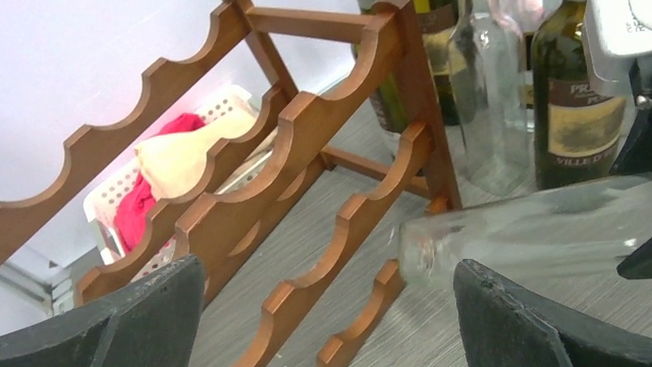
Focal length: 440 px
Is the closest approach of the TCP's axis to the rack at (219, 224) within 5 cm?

no

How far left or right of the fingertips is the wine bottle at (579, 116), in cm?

Approximately 20.4 cm right.

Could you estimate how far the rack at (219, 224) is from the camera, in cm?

About 26.6 cm.

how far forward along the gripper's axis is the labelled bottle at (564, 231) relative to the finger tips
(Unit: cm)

The labelled bottle at (564, 231) is 9.0 cm ahead.

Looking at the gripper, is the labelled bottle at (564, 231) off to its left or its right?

My answer: right.

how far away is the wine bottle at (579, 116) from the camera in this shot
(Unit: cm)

About 36.0 cm.

